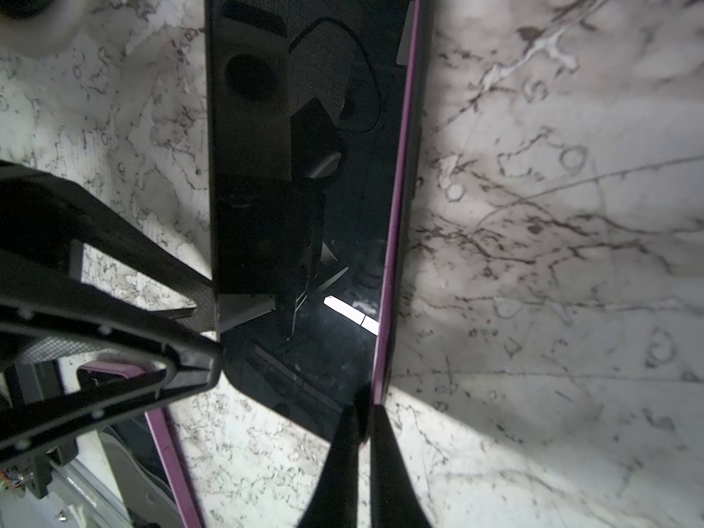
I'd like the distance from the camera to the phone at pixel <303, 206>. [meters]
0.105 meters.

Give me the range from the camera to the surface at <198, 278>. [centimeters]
The depth is 12.5 centimeters.

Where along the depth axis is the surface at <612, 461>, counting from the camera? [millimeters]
About 83 millimeters.

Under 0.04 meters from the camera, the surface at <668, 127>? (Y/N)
N

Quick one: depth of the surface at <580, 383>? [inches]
I'd estimate 3.2 inches.

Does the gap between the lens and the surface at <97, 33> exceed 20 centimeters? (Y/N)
N

